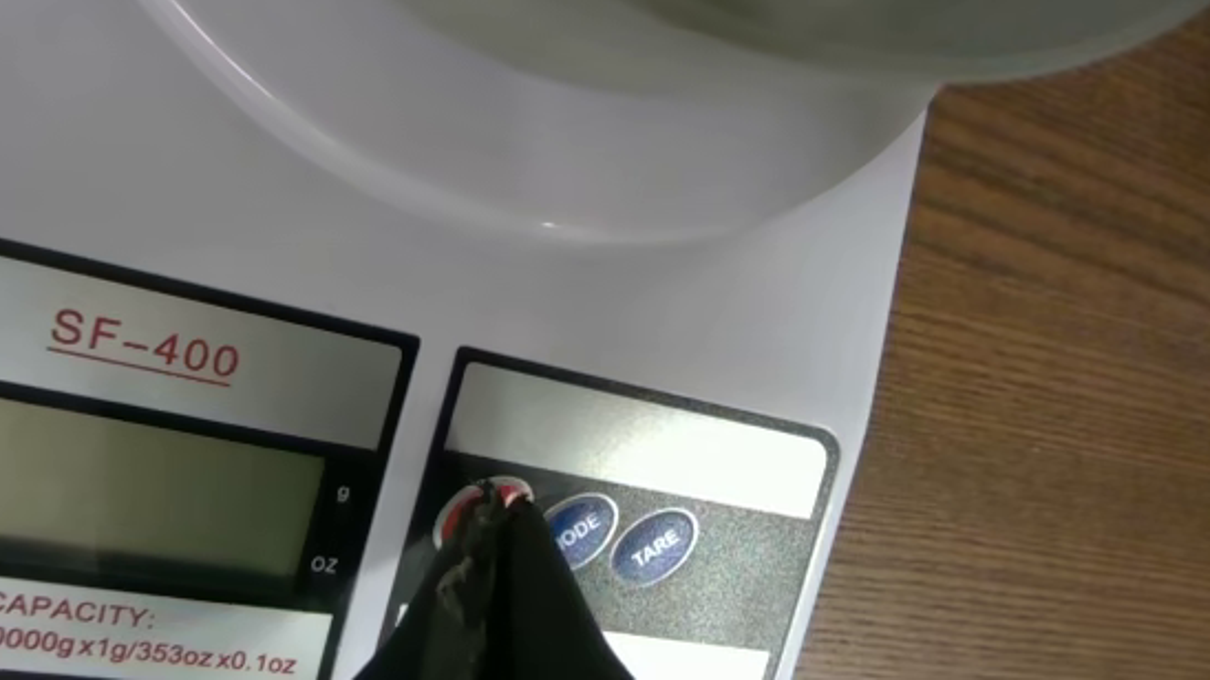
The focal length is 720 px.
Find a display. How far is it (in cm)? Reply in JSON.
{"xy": [16, 471], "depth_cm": 9.0}
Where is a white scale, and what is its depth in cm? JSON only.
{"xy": [197, 345], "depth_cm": 9.4}
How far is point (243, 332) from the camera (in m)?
0.10
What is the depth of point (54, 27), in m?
0.09
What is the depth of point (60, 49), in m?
0.09
